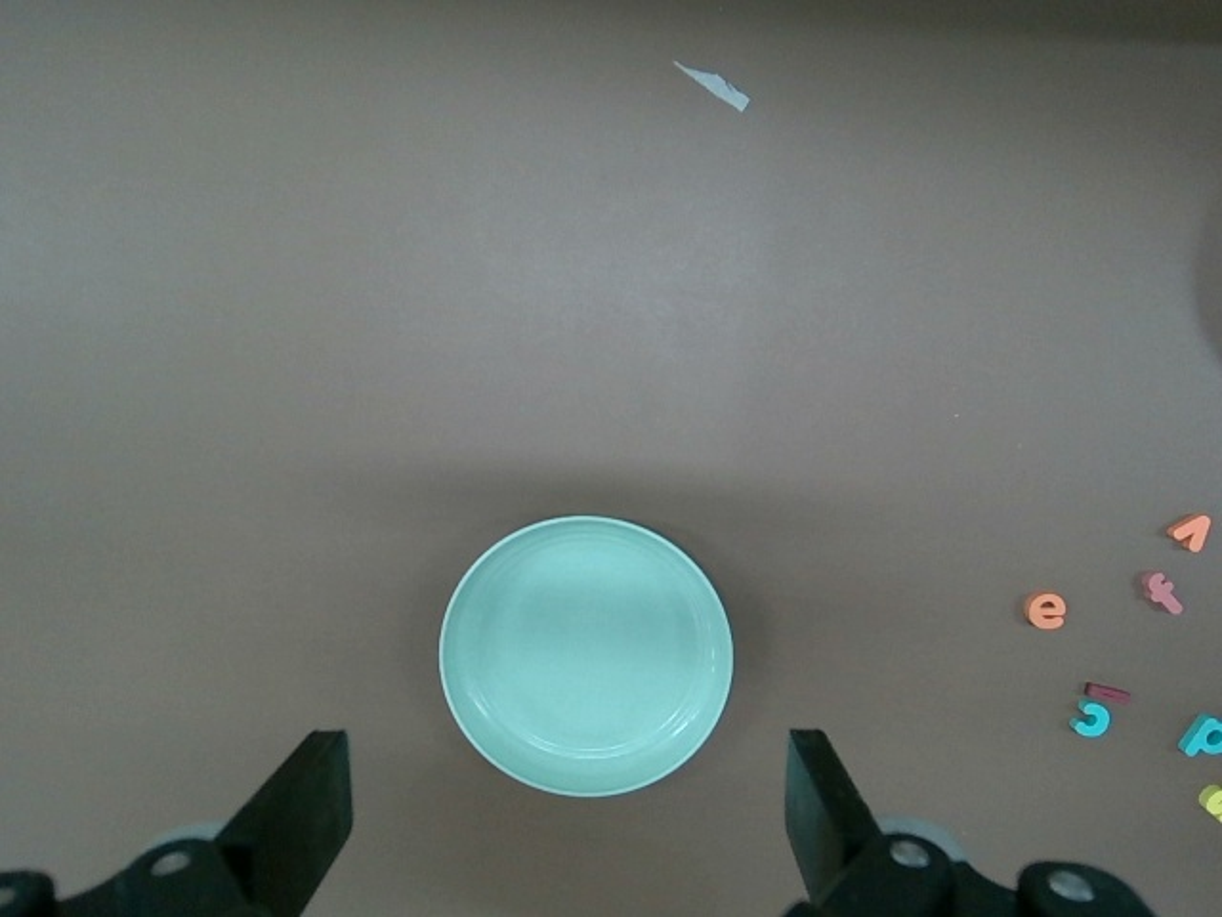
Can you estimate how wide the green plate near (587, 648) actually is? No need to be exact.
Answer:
20 cm.
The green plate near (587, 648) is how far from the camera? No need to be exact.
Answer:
52 cm.
